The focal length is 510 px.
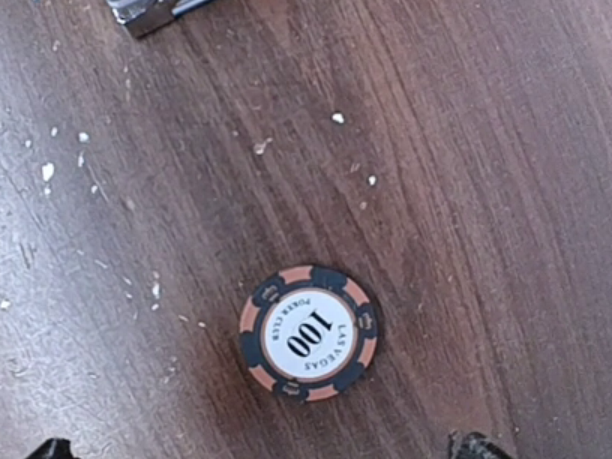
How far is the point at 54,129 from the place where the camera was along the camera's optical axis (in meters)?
0.141

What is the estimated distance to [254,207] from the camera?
0.149 meters

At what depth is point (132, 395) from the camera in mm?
144

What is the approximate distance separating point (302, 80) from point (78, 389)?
0.388 feet

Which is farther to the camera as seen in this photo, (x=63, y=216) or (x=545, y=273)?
(x=545, y=273)

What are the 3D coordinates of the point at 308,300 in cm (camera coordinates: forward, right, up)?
(14.5, 0.1, -2.0)

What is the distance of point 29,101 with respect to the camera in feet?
0.460

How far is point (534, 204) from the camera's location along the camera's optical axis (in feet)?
0.530

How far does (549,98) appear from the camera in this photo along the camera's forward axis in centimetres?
16.3

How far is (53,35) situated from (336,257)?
11.5cm

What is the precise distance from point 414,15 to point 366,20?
1.7 centimetres

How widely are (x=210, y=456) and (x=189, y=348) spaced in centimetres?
3.6

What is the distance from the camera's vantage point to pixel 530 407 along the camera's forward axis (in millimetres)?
161

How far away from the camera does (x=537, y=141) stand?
0.162 m

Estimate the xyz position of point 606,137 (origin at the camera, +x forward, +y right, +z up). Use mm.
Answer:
(166, 113, 32)

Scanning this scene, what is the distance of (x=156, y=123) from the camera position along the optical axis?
146 millimetres

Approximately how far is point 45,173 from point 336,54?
0.321ft

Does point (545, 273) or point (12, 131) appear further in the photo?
point (545, 273)

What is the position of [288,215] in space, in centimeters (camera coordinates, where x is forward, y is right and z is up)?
(15.1, -0.5, 0.4)

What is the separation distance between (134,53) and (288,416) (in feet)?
0.400
